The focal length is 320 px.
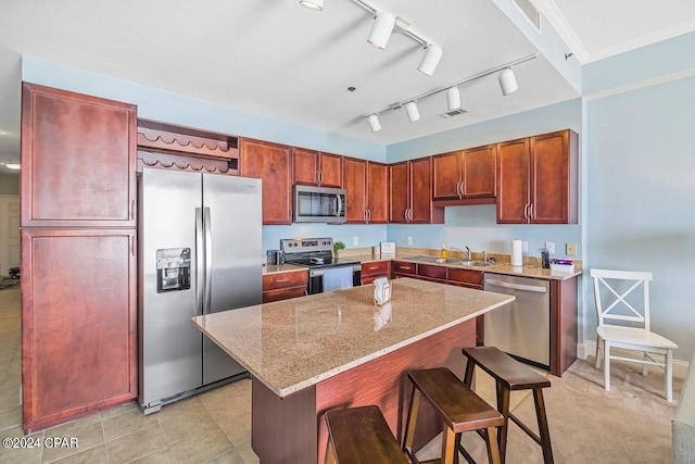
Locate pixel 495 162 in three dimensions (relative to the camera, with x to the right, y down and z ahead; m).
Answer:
(1.64, -0.77, 3.54)

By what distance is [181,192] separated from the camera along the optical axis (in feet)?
8.16

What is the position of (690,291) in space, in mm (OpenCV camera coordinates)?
(2948, 514, 2758)

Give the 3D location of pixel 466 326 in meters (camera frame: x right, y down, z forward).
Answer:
(0.81, 0.65, 2.20)

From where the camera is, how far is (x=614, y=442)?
200 centimetres

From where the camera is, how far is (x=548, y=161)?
317 centimetres

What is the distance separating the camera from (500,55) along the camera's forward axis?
2.38 meters

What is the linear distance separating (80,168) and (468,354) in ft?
9.24

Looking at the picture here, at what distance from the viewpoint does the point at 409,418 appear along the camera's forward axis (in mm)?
1631

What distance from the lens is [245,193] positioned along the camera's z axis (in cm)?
283

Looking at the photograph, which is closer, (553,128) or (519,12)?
(519,12)

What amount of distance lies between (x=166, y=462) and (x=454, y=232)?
3.73 meters

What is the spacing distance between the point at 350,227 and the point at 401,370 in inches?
122

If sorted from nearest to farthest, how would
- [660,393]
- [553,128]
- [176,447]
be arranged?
[176,447]
[660,393]
[553,128]

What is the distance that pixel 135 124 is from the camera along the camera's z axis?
94.9 inches

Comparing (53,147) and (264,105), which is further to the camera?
(264,105)

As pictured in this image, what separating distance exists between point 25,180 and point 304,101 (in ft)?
7.54

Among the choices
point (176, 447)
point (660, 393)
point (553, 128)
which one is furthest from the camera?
point (553, 128)

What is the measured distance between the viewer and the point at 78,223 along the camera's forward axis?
222 centimetres

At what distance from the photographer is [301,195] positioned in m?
3.71

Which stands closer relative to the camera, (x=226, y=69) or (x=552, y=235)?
(x=226, y=69)

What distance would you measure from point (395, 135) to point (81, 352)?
413 cm

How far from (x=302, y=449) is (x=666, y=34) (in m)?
4.12
